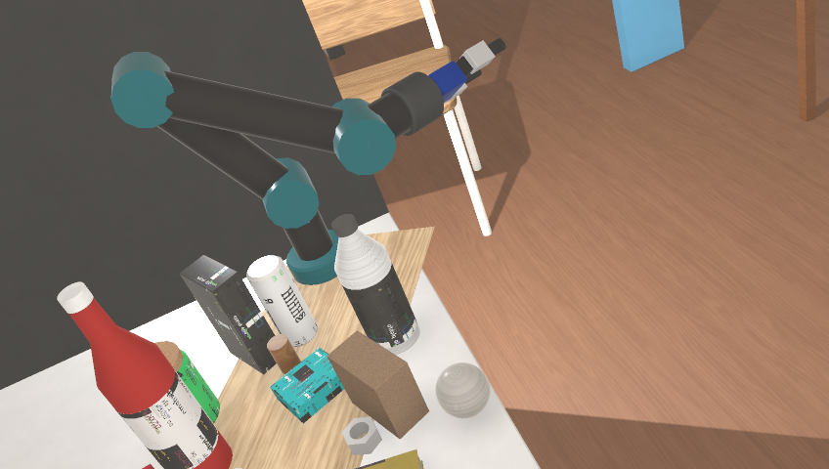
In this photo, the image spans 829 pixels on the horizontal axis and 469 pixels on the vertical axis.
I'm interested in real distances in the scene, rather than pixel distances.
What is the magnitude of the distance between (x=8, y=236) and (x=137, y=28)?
0.412 meters

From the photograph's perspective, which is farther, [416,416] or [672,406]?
[672,406]

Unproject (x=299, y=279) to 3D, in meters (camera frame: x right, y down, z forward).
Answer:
(-0.180, 0.071, 1.187)

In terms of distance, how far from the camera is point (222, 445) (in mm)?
932

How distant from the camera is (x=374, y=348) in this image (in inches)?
35.12

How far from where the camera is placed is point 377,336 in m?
0.987

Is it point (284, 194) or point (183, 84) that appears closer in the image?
point (183, 84)

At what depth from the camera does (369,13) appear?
2277 millimetres

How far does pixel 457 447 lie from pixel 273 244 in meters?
0.665

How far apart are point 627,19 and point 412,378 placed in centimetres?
216.4

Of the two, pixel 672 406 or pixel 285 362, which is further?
pixel 672 406

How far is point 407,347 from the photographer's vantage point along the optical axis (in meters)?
1.002

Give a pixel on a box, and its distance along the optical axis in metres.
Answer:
(308, 386), 0.967 metres

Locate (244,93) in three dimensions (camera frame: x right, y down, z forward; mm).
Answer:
(-221, -184, 986)

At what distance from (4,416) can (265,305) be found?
48.5cm

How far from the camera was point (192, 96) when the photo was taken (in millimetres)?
976

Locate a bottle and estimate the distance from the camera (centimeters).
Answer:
(147, 390), 82.9 centimeters

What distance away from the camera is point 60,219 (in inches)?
49.48

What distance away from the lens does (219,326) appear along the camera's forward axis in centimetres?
105.9
